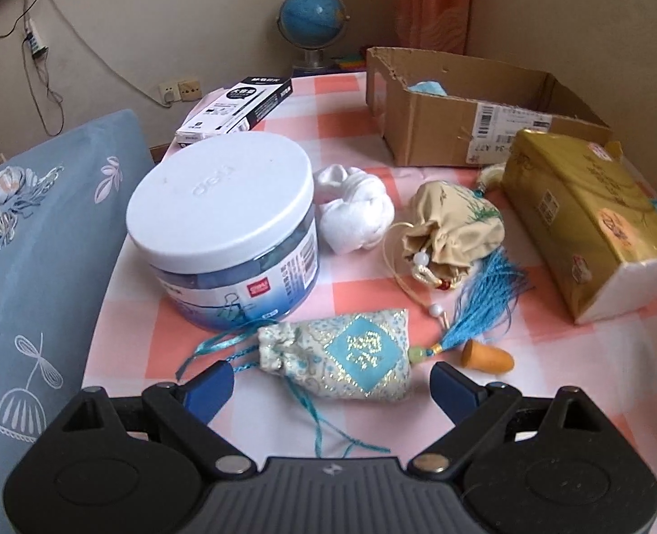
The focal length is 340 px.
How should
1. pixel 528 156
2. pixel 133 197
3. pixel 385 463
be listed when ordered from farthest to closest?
pixel 528 156 → pixel 133 197 → pixel 385 463

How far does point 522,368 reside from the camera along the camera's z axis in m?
0.154

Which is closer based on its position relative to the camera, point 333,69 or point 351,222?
point 351,222

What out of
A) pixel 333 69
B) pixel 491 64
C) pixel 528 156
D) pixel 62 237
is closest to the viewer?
pixel 528 156

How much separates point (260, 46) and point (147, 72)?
1.471ft

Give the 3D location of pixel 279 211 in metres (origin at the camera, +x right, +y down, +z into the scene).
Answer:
(-0.021, -0.023, 0.139)

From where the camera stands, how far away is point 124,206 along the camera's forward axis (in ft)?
2.154

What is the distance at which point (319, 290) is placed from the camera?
195 mm

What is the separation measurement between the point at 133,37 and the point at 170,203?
1267mm

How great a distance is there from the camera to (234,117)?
1.014 ft

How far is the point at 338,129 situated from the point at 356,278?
18.5 centimetres

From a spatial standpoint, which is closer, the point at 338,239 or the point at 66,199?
the point at 338,239

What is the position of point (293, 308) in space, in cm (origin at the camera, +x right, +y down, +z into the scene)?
(-1.9, 2.3, 18.4)

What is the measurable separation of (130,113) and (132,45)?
59.6 centimetres

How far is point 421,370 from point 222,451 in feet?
0.394

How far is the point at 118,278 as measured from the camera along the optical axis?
20.9cm

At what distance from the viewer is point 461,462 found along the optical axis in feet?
0.189

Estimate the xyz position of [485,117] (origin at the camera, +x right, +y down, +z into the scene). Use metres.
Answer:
(0.120, -0.117, 0.221)

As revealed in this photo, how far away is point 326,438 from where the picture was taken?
0.460ft

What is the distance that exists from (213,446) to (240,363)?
0.106 meters

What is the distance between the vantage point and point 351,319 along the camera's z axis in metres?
0.158

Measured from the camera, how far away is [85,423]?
0.228ft
